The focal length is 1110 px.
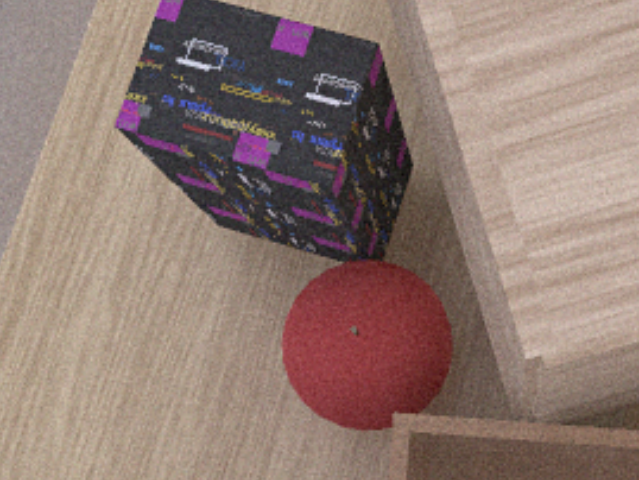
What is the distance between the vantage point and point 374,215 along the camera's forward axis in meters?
0.51

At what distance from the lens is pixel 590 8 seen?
0.29m

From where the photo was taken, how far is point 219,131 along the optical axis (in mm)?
430

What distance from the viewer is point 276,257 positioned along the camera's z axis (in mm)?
579

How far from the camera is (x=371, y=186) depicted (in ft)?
1.61

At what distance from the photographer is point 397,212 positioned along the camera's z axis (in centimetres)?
57.1
